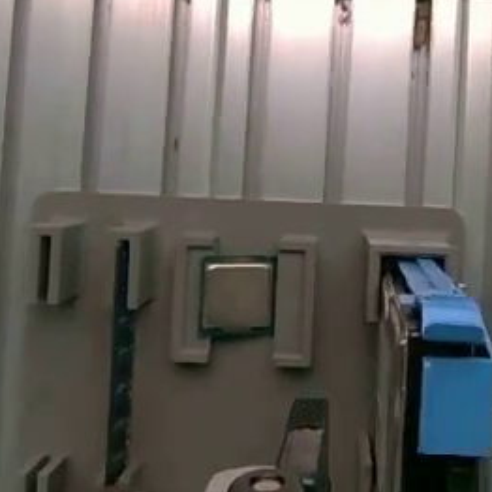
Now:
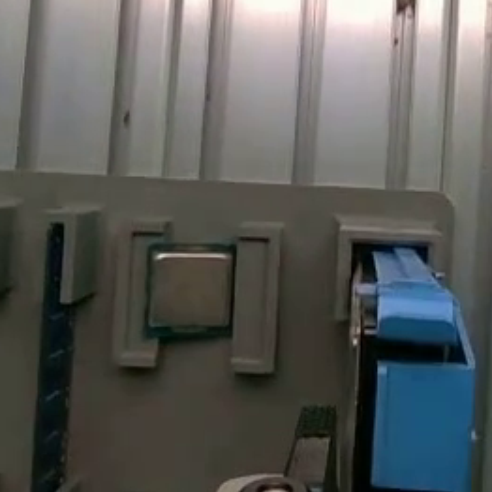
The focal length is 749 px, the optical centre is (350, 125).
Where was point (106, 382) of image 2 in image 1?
[165, 375]
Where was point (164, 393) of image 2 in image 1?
[214, 385]
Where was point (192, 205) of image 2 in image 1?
[237, 222]
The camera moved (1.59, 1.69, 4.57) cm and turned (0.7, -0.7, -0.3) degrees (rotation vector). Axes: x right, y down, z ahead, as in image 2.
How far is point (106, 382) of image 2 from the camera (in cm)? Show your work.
Same point in image 1: (165, 375)
Lens distortion: small
With the camera's turn undone = (165, 375) rotated by (-0.7, 0.7, 0.3) degrees = (173, 384)
Shift in x = 173 - 106 = 67 px
Pixels from centre = 173 - 350 = -177 px
Depth = (focal length × move right - pixels from centre × move ahead) / shift = (749 × 1.59 - (-177) × 4.57) / 67 = (1190.91 - (-808.89)) / 67 = 1999.8 / 67 = 29.8 cm
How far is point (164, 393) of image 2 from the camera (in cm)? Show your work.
Same point in image 1: (214, 385)
Lens distortion: small
With the camera's turn undone = (214, 385) rotated by (-0.7, 0.7, 0.3) degrees = (221, 394)
Shift in x = 221 - 164 = 57 px
Pixels from centre = 221 - 350 = -129 px
Depth = (focal length × move right - pixels from centre × move ahead) / shift = (749 × 1.59 - (-129) × 4.57) / 57 = (1190.91 - (-589.53)) / 57 = 1780.44 / 57 = 31.2 cm
